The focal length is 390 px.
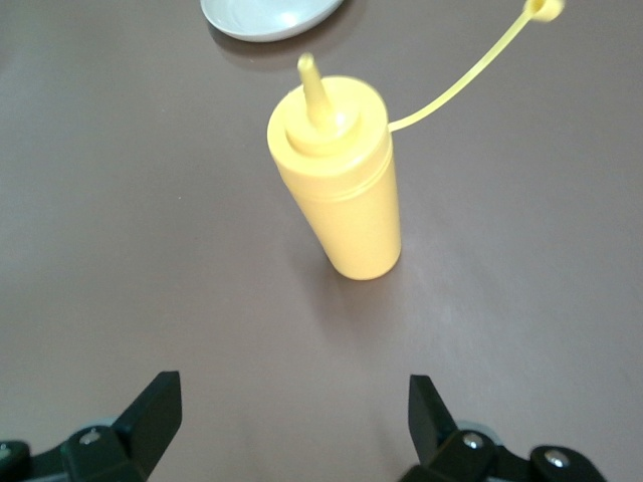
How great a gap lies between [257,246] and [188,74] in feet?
0.851

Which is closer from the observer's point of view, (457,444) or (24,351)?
(457,444)

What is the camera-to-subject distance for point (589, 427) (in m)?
0.256

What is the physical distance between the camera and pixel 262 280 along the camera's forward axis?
0.349 meters

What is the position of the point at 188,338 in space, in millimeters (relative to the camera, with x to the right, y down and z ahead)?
(-120, 85, 344)

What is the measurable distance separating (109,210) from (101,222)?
0.59 inches

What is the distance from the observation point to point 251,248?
363 millimetres

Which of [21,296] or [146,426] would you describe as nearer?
[146,426]

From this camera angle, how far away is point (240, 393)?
12.42 inches

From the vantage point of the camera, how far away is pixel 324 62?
1.412 ft

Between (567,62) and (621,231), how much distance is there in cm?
17.4

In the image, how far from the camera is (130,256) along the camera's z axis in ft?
1.284

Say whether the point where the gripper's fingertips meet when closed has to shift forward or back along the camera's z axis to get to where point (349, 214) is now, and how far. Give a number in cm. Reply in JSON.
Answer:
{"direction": "forward", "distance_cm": 5.4}

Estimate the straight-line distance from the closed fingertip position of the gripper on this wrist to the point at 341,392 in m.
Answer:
0.148

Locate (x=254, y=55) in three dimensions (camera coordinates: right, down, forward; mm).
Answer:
(-83, -222, 460)

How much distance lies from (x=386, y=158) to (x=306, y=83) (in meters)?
0.054

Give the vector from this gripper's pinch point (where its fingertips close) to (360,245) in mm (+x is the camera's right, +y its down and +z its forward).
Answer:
(35, -58, 97)

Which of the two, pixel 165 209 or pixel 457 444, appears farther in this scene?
pixel 165 209

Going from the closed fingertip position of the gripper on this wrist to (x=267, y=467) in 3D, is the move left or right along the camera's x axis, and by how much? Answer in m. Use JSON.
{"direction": "left", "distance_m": 0.032}

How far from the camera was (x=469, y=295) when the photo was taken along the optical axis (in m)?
0.304

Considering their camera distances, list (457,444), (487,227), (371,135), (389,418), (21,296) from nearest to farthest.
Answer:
(457,444) → (371,135) → (389,418) → (487,227) → (21,296)

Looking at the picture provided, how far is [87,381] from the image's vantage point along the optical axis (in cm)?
35.0

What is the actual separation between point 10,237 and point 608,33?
2.161 ft

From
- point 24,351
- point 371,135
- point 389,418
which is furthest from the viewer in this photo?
point 24,351

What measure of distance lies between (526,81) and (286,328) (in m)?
0.319

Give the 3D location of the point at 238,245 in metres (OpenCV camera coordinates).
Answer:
(-0.081, 0.003, 0.368)

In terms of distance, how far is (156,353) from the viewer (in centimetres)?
34.5
